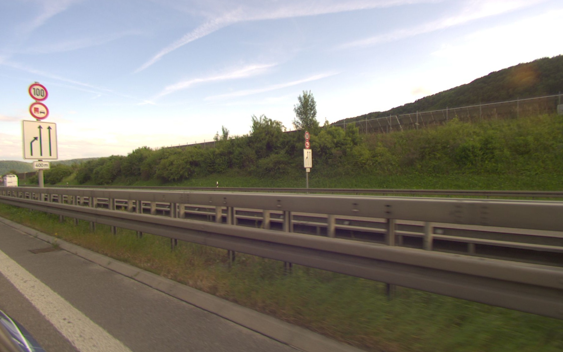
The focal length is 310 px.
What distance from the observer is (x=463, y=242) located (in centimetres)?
381

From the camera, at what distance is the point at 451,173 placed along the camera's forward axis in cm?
2369

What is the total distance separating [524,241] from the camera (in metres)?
3.40

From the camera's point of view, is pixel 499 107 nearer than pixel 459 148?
No

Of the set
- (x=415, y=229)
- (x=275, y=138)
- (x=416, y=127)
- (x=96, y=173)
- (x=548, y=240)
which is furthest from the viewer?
(x=96, y=173)

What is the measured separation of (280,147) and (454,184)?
61.4 ft

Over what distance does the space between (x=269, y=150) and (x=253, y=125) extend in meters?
4.89

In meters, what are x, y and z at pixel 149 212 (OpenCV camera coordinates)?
(-3.63, 0.97, 8.51)

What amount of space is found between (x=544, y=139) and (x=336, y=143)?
15662 millimetres

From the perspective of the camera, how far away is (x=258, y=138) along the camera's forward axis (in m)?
38.9

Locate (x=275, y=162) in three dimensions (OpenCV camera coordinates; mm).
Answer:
(-678, -1448, 34065)

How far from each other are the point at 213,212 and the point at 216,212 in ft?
0.39

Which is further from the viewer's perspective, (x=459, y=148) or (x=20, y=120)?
(x=459, y=148)

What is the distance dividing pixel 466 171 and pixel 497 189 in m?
2.69

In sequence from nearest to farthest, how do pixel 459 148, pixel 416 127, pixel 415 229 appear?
pixel 415 229, pixel 459 148, pixel 416 127

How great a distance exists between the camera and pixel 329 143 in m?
31.3

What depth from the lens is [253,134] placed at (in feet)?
131

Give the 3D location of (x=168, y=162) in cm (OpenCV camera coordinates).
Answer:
(-1638, -190, 4491)

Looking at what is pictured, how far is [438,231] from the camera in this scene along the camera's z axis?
419 cm

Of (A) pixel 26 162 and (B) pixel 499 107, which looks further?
(B) pixel 499 107

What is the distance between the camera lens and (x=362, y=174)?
28.1 m

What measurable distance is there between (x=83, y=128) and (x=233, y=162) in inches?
996

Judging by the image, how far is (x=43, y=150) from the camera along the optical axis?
13.2m
